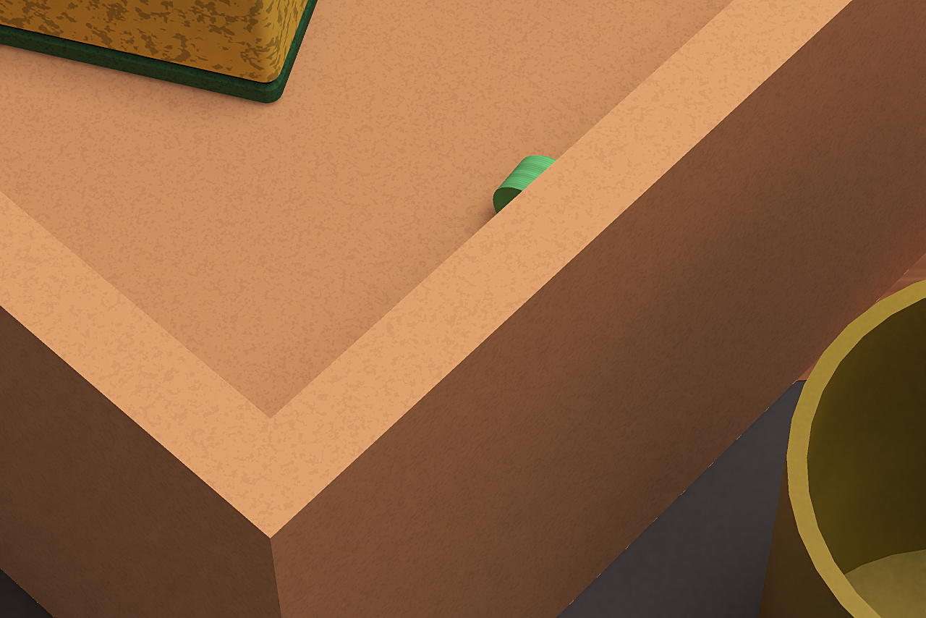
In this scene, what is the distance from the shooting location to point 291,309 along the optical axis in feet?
1.887

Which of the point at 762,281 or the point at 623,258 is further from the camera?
the point at 762,281

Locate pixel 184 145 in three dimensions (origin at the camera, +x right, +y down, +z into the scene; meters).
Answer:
(-0.055, -0.032, 0.595)

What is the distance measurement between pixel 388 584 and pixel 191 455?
53 millimetres

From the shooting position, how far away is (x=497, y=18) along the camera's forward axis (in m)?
0.610

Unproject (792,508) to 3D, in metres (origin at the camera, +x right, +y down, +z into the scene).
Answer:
(0.049, 0.029, 0.448)

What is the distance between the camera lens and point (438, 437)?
44.5 cm

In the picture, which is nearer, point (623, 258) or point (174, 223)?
point (623, 258)

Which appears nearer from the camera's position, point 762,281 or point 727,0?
point 762,281

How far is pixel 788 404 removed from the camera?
0.567m

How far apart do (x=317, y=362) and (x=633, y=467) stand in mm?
74

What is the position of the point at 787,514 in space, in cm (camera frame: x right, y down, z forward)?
(4.8, 3.1, 45.3)

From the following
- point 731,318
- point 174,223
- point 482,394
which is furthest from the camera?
point 174,223

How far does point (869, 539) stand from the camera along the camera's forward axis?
53.7cm

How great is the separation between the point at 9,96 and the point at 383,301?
8.9 centimetres

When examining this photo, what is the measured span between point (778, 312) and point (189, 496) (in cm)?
14.1

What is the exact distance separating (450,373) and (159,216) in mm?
166

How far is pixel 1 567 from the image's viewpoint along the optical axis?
550 mm

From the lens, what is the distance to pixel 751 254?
50.4 cm

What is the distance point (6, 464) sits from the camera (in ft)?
1.632

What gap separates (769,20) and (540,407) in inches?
2.72

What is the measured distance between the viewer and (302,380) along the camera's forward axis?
22.33 inches

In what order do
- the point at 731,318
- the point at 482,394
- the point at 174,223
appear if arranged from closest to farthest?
1. the point at 482,394
2. the point at 731,318
3. the point at 174,223
